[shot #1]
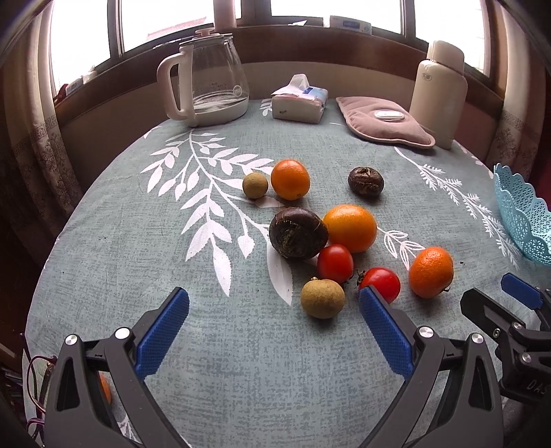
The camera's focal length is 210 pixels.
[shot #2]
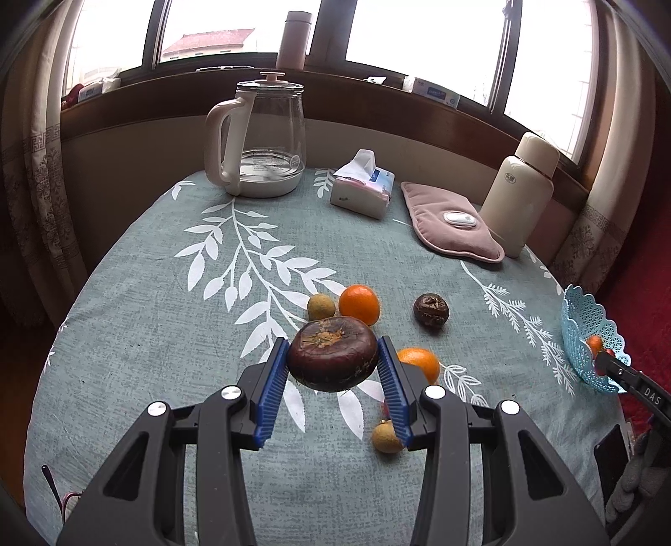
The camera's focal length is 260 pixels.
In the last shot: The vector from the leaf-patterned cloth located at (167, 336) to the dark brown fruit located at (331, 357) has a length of 16.8 cm.
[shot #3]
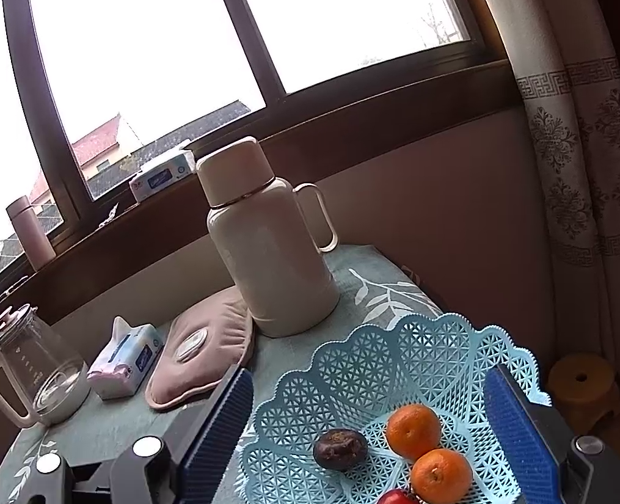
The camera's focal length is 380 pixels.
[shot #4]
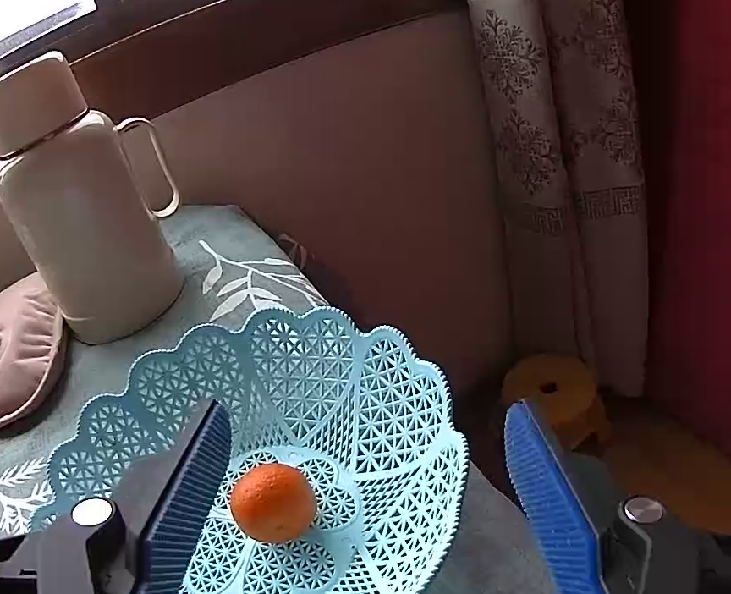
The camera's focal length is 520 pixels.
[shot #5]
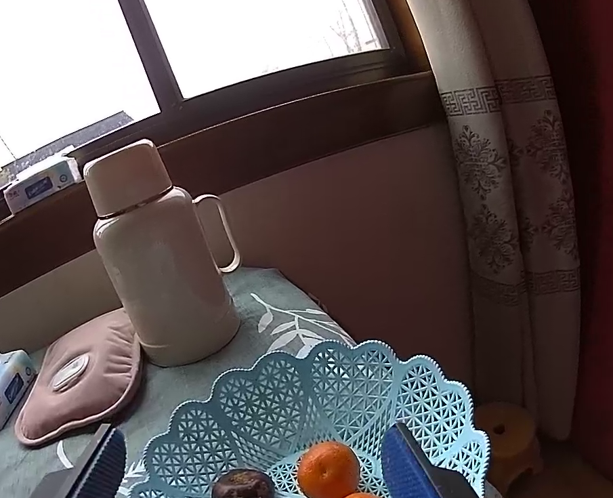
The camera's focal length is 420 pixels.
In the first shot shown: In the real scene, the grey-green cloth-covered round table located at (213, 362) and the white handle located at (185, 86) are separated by 41.8 cm, point to point.
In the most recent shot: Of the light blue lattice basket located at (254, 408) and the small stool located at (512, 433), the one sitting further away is the small stool.
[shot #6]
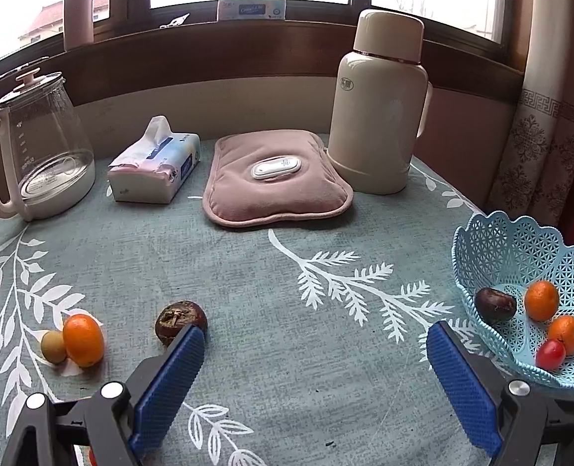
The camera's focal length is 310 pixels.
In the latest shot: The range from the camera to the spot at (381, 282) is 26.8 cm.
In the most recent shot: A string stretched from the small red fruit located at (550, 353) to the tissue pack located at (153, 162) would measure 46.6 cm.
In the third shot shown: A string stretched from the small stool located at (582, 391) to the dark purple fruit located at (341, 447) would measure 84.7 cm.
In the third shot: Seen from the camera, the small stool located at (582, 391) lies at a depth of 72.2 cm.
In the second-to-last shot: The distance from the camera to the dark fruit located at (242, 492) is 22.1 cm.
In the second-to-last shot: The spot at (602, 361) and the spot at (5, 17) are 146.7 cm apart.
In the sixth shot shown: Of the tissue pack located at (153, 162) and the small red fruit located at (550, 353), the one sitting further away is the tissue pack.
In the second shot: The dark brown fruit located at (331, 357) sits 9.7 cm from the camera.
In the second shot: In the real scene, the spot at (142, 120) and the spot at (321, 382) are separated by 72.8 cm, point to point.
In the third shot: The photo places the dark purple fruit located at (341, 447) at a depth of 24.3 cm.
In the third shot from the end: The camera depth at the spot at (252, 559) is 22.6 cm.
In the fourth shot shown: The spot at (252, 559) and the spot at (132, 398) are 11.9 cm apart.
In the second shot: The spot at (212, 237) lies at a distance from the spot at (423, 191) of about 39.1 cm.
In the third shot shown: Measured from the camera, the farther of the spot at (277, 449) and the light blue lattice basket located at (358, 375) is the light blue lattice basket located at (358, 375).
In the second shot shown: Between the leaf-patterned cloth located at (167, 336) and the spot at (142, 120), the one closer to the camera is the leaf-patterned cloth located at (167, 336).
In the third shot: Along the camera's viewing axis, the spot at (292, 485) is 23.7 cm out.
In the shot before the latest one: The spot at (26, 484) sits 28.6 cm from the camera.
